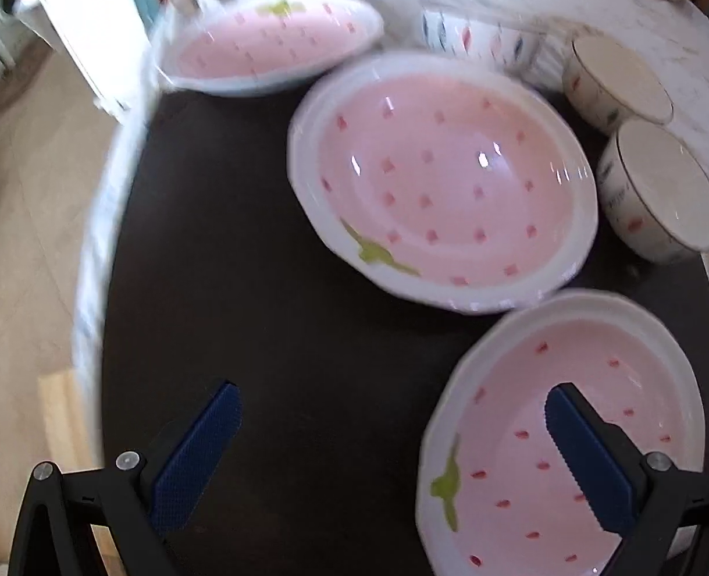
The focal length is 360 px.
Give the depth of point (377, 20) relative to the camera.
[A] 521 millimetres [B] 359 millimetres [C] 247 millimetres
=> C
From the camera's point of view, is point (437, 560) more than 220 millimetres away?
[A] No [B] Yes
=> A
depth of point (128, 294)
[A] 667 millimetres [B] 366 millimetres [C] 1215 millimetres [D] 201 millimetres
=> D
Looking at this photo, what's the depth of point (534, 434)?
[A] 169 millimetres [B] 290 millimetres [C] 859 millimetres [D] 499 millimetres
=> A
